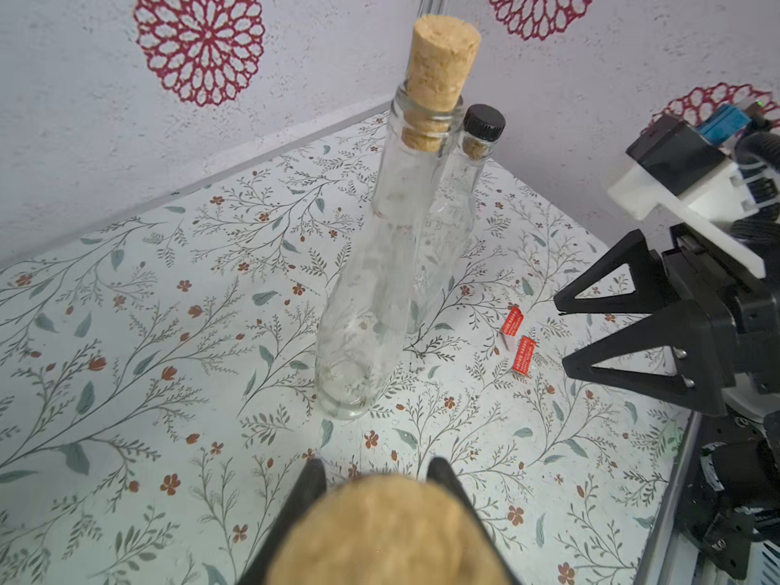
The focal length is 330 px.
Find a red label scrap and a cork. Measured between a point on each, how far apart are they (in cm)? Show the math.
Red label scrap: pixel (526, 346), depth ≈ 44.8 cm
Cork: pixel (445, 39), depth ≈ 10.0 cm
Difference across the image ≈ 23.1 cm
Depth difference = 44.8 − 10.0 = 34.8 cm
Total distance = √(difference across the image² + depth difference²) = √(23.1² + 34.8²) = 41.8 cm
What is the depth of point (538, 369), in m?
0.433
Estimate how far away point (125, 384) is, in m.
0.341
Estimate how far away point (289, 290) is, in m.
0.429
